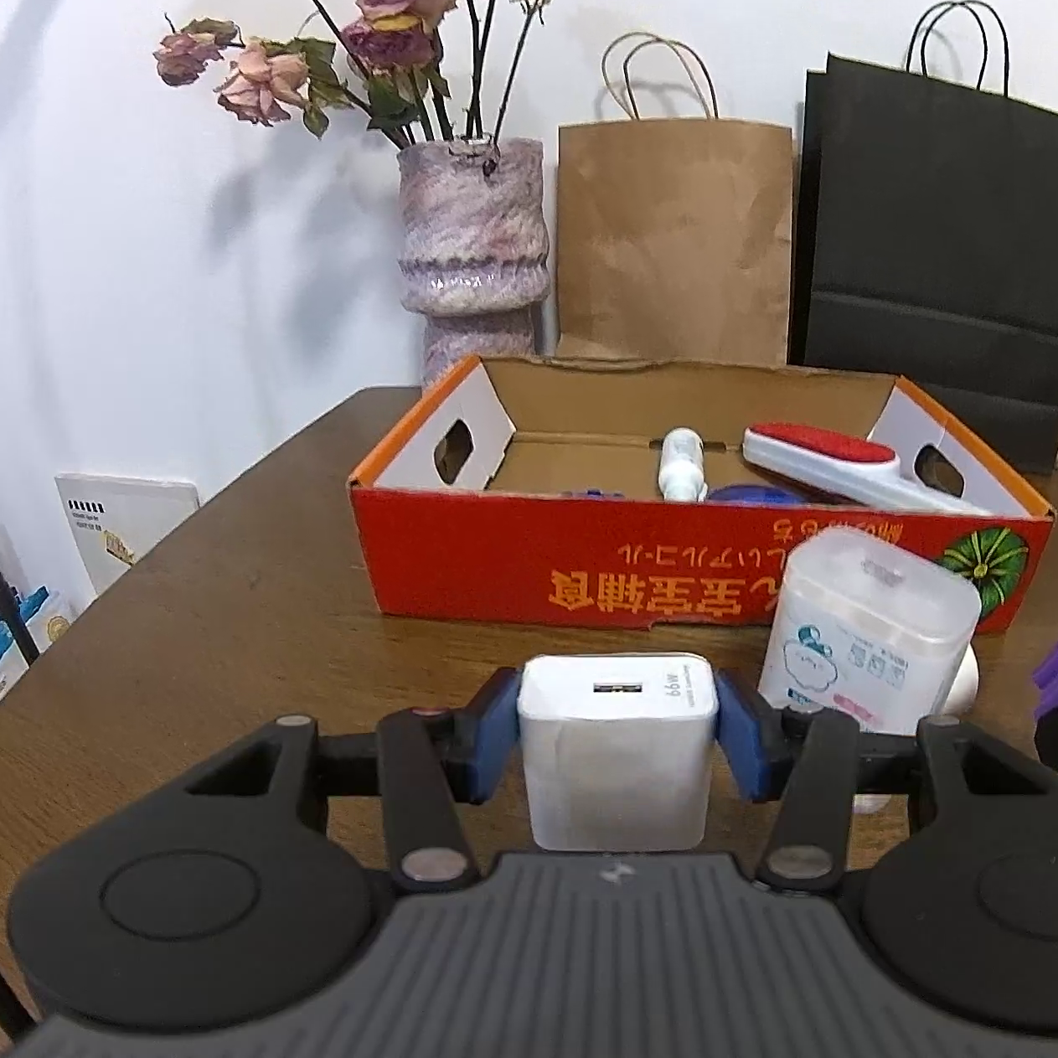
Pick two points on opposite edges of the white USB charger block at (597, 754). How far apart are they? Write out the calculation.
Physical size ≈ 4.0 cm
Endpoints: (522, 756), (711, 751)
Apparent size = √((711 - 522)² + (756 - 751)²) = 189 px
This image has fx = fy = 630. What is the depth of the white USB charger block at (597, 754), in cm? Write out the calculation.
Depth = focal length × physical size / apparent size = 630 × 4.0 / 189 = 13.3 cm
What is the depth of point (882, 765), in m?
0.093
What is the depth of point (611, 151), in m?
0.469
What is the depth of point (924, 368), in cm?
45.4
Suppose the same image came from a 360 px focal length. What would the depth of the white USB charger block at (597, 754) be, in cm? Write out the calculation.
Depth = focal length × physical size / apparent size = 360 × 4.0 / 189 = 7.6 cm
